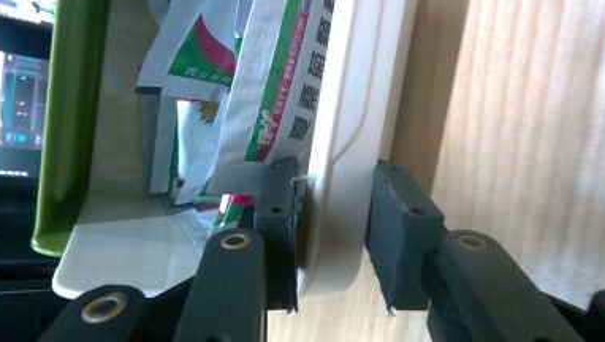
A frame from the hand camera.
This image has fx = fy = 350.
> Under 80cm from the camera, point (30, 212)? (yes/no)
No.
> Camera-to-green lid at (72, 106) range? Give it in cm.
12.9
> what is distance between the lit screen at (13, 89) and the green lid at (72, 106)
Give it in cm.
168.6
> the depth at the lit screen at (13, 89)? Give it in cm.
138.4
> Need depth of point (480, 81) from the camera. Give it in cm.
11.9
